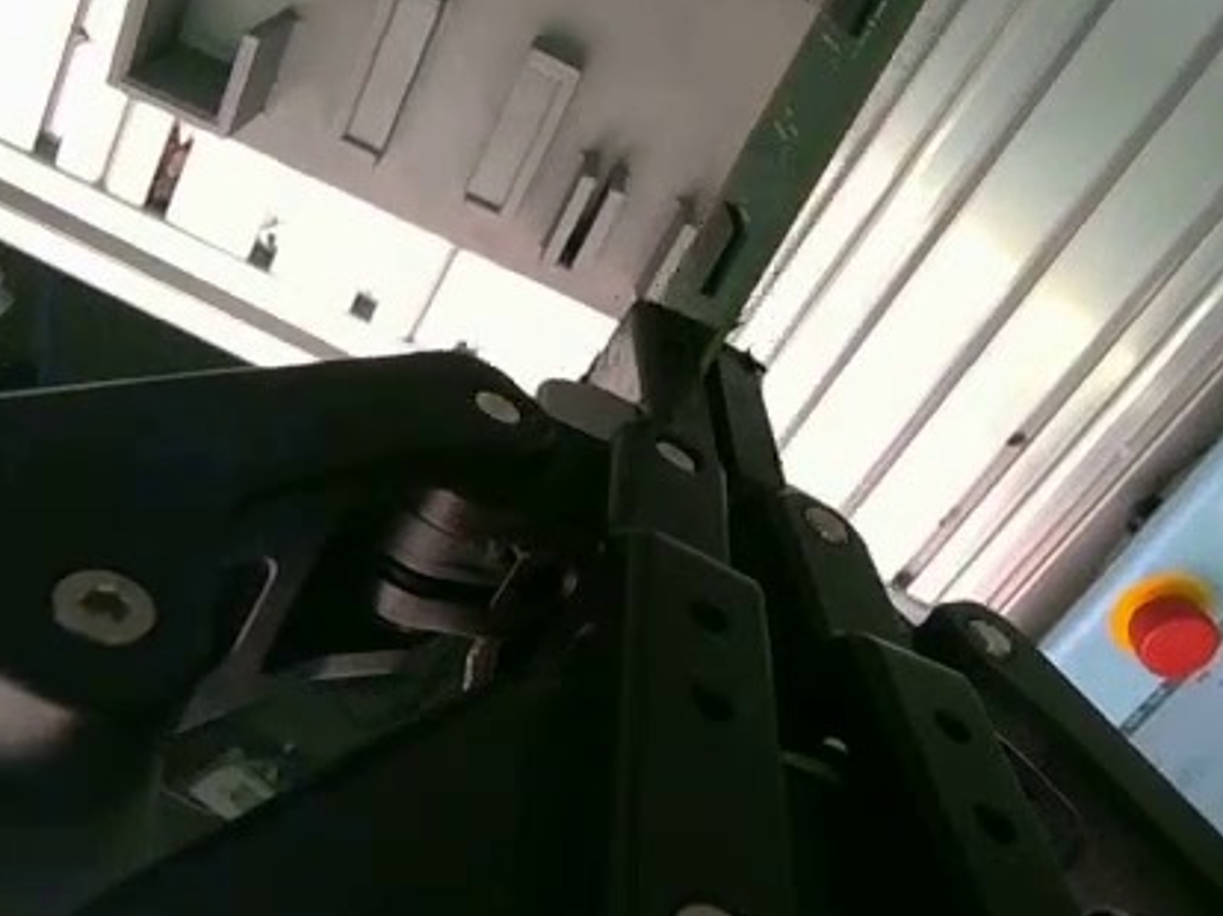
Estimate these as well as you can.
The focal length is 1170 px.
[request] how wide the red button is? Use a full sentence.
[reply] The red button has a width of 1.1 inches.
